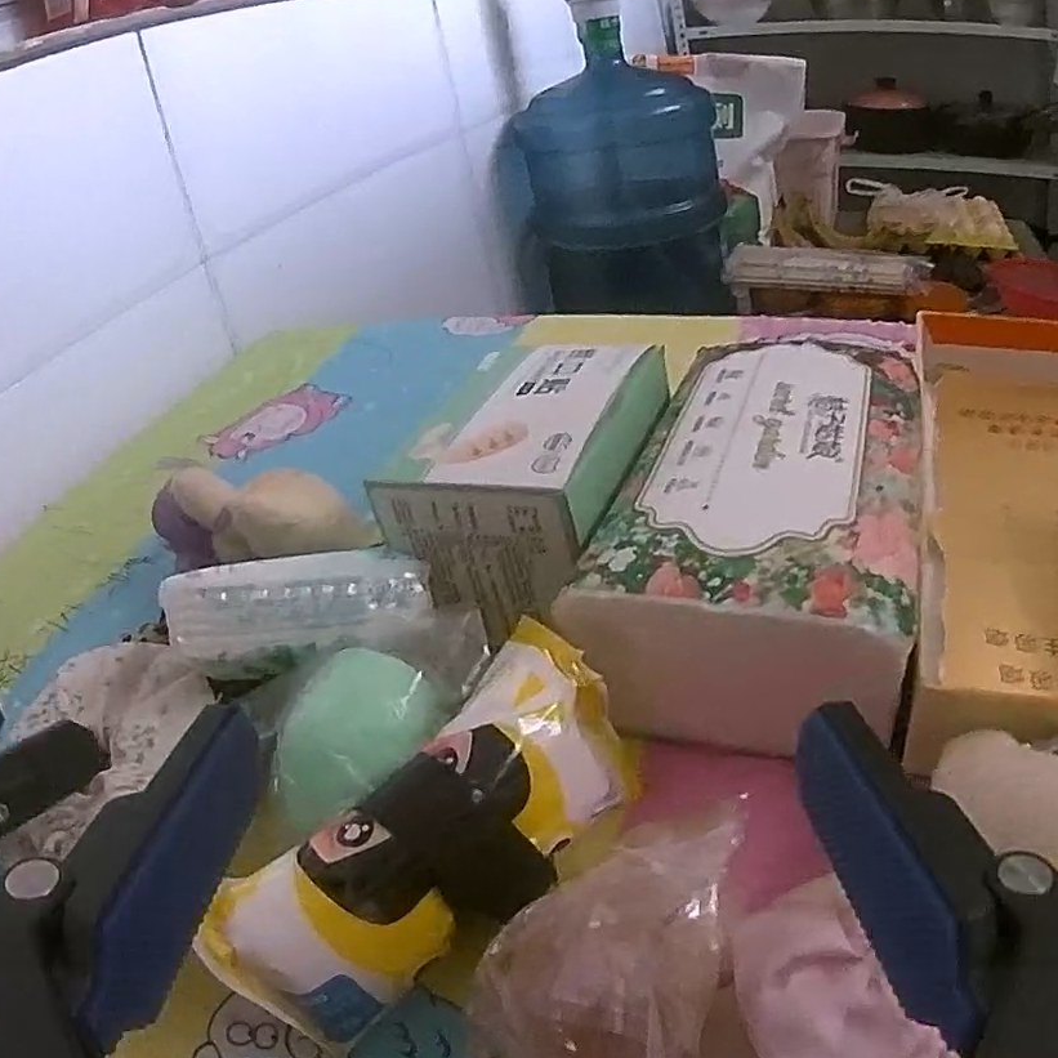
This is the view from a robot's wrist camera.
How far is the floral tissue box at pixel x=739, y=594 from where the picture was taken? A rough figure will do. -> 17 cm
How much jaw opening does the floral tissue box at pixel x=739, y=594 require? A rough figure will do. -> 8 cm
